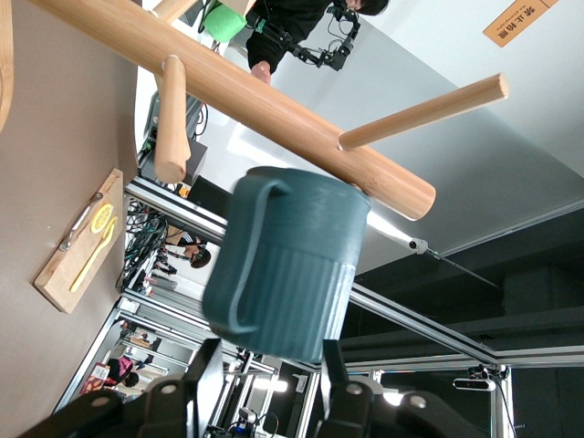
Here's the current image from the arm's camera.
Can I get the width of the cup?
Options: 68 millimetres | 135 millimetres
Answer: 68 millimetres
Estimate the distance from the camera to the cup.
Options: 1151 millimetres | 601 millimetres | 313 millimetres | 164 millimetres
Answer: 164 millimetres
